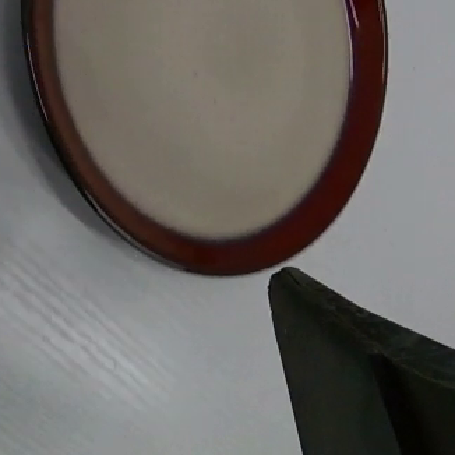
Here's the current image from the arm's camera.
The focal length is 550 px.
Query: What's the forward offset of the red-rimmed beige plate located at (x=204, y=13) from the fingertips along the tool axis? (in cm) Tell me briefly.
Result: Estimated 14.8 centimetres.
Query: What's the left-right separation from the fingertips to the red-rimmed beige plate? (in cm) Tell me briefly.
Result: Close to 3.1 centimetres to the right.
